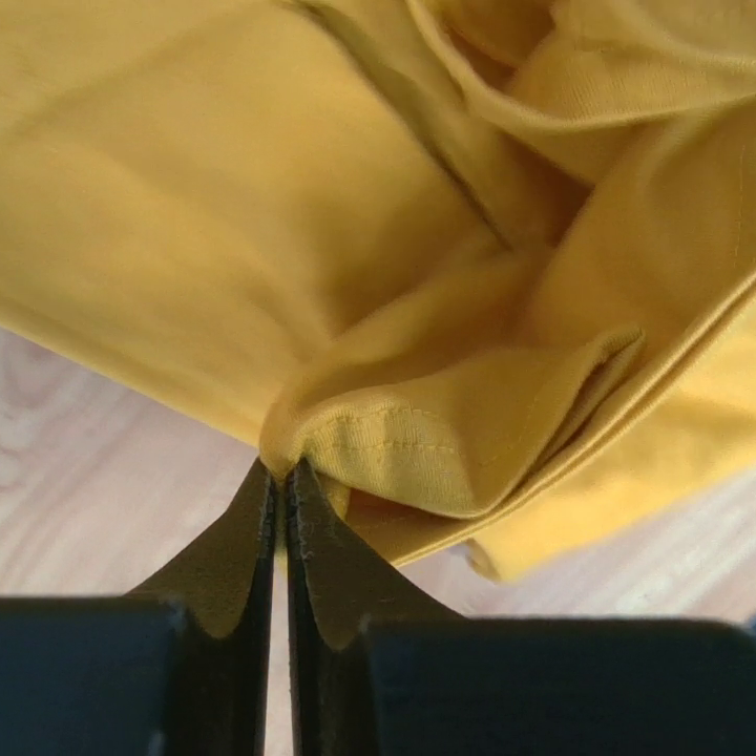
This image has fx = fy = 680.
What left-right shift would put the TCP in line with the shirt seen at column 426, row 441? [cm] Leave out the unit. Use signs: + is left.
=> -2.9
